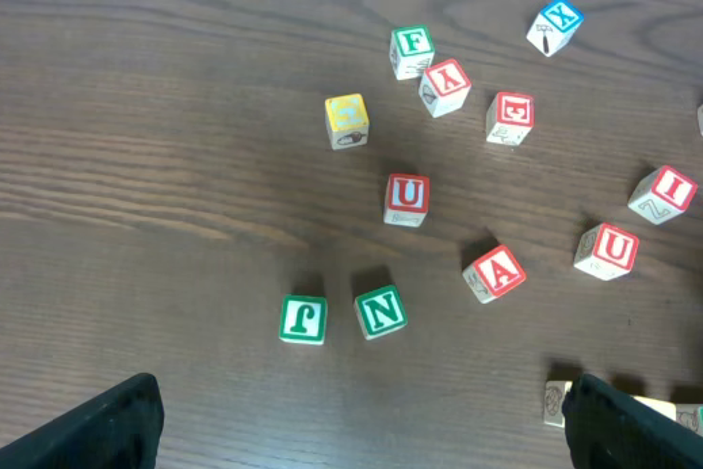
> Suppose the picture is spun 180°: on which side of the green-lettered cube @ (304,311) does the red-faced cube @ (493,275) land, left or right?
left
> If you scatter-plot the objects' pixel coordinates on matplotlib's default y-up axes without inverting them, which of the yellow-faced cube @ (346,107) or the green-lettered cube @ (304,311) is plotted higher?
the green-lettered cube
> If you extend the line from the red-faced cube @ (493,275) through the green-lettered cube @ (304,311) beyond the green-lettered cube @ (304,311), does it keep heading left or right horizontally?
left
